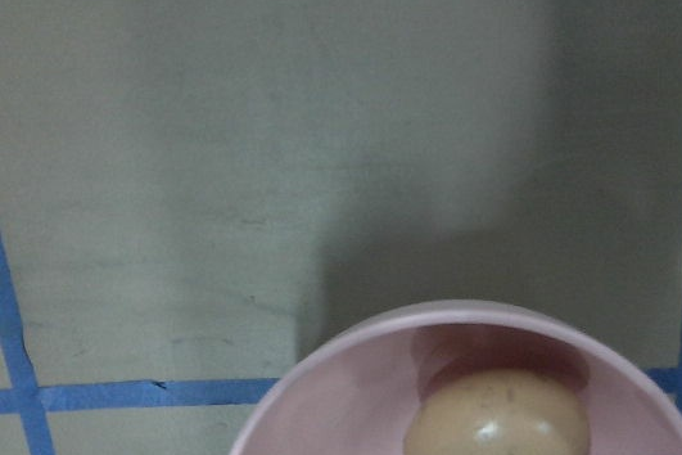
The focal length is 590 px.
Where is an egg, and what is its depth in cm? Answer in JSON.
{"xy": [495, 440], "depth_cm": 18.2}
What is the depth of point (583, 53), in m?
0.180
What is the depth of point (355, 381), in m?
0.195
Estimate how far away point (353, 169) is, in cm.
19.2
